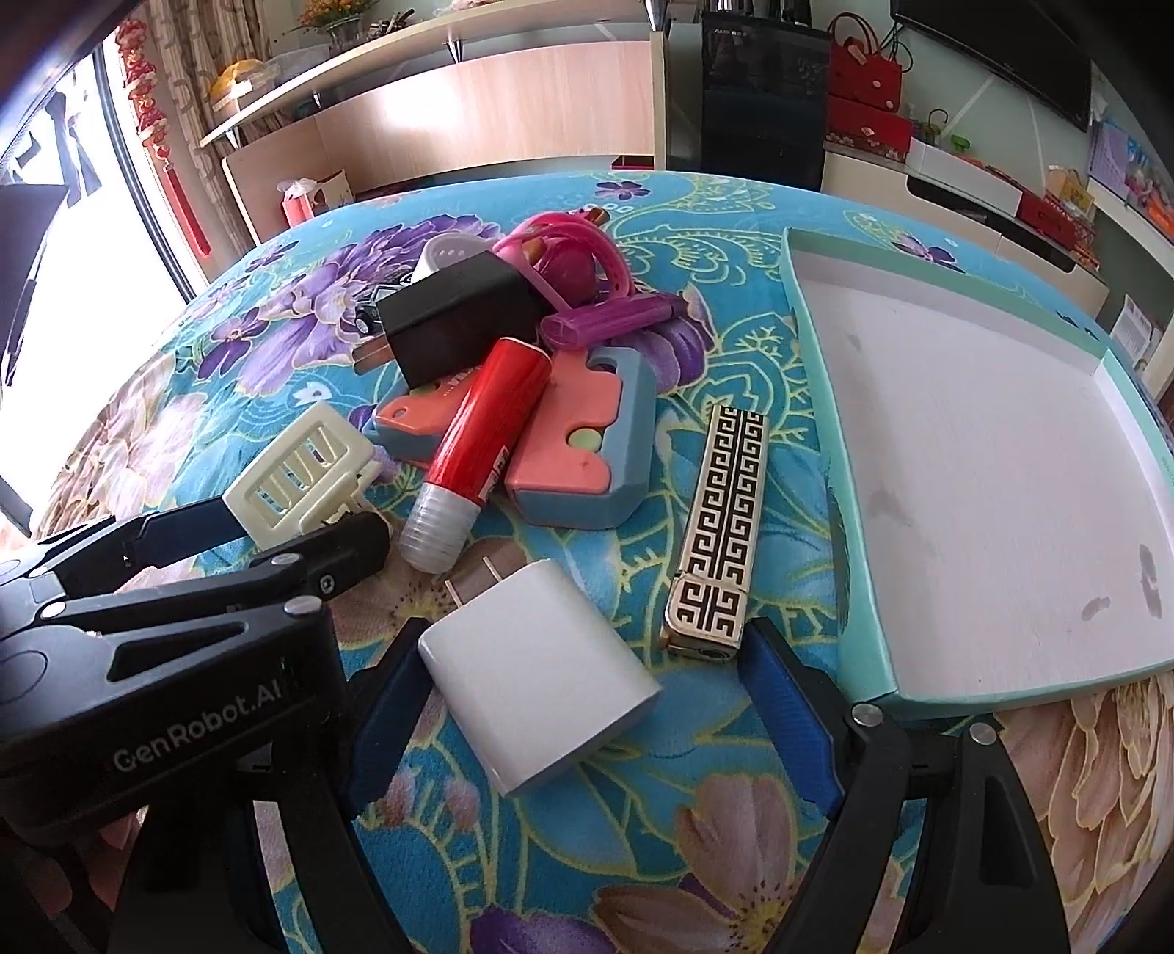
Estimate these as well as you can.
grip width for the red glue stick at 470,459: 2.1 centimeters.
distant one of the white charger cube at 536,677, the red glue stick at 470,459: The red glue stick.
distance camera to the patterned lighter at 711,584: 10.7 centimeters.
